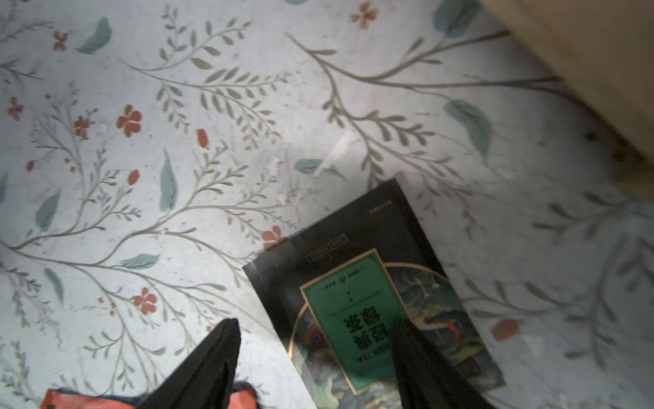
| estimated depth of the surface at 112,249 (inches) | 5.3 |
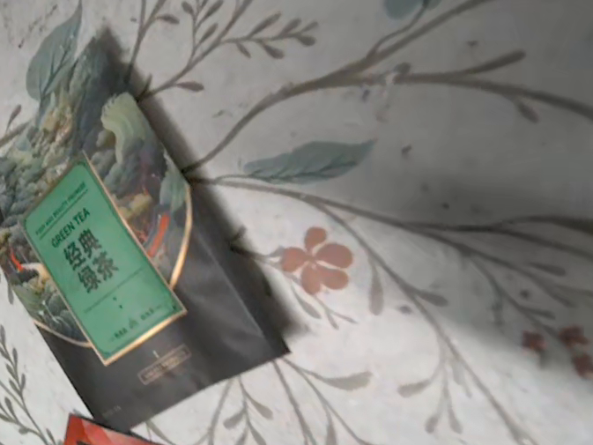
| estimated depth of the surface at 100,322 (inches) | 6.8 |
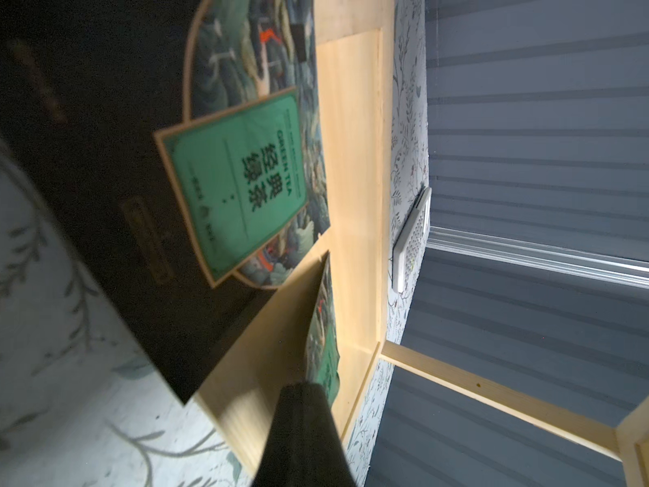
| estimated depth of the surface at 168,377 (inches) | 2.5 |
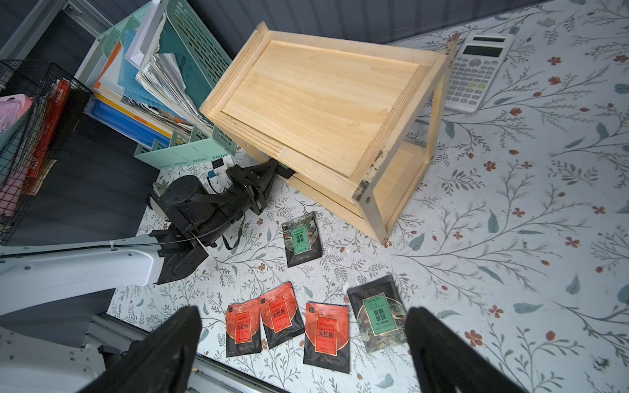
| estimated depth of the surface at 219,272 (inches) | 20.3 |
